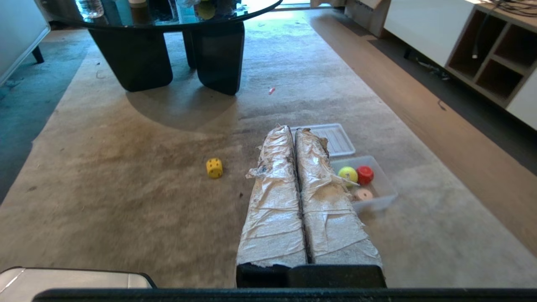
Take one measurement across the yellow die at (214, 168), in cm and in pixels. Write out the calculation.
Physical span ≈ 7.1 cm
Edge pixels: (214, 157), (214, 178)
Apparent span = 178 - 157 = 21 px
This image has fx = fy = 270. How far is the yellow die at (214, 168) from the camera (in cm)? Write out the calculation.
Distance from the camera = focal length * physical span / apparent span = 270 * 7.1 / 21 = 91.3 cm
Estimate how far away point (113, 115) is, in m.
1.196
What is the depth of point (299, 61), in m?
1.618
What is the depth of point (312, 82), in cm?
144.8
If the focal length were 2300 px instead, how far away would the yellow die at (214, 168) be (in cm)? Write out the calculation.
Distance from the camera = focal length * physical span / apparent span = 2300 * 7.1 / 21 = 777.6 cm
